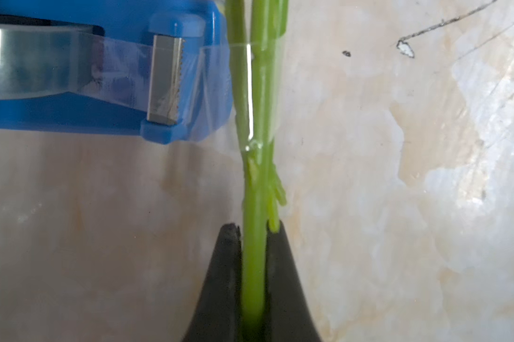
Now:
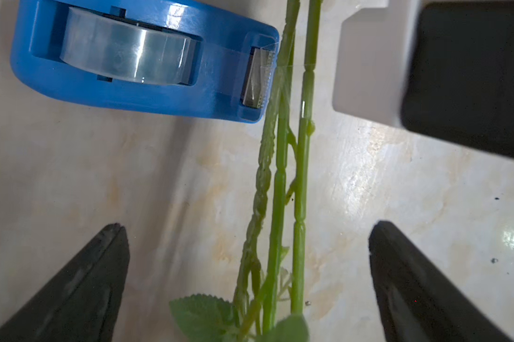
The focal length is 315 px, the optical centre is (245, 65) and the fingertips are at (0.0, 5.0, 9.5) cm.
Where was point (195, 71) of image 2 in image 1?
[91, 75]
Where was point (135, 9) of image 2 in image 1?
out of view
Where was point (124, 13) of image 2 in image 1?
out of view
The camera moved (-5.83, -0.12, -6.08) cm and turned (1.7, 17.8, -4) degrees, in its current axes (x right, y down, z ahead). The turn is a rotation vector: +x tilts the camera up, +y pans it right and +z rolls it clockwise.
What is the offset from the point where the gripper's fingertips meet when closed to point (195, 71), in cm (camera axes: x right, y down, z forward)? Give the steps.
Match in image 1: (91, 75)
Lens distortion: small
Corrected for the turn = (91, 75) rotated by (-1.7, -17.8, 4) degrees = (-59, 71)
Shift in x = -59 - 195 = -254 px
Pixels from centre = -59 - 245 = -304 px
Depth = (focal length * move right - pixels from centre * move ahead) / shift = (315 * (-5.83) - (-304) * (-6.08)) / (-254) = (-1836.45 - 1848.32) / (-254) = -3684.77 / (-254) = 14.5 cm
Right of the camera = (x - centre x) * depth / focal length = (195 - 245) * 14.5 / 315 = -2.3 cm
Down from the camera = (y - centre y) * depth / focal length = (71 - 65) * 14.5 / 315 = 0.3 cm
From the fingertips = (right, down, depth) - fingertips = (-2.3, 0.3, 14.5) - (0.0, 5.0, 9.5) = (-2.3, -4.7, 5.0) cm
Between the fingers? no
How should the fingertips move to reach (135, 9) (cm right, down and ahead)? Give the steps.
Match in image 1: out of view, so can't triangulate
Depth: about 13.4 cm
Right of the camera: about -4.7 cm
Down from the camera: about -2.2 cm
From the fingertips = (right, down, depth) - fingertips = (-4.7, -2.2, 13.4) - (0.0, 5.0, 9.5) = (-4.7, -7.2, 3.9) cm
Between the fingers? no
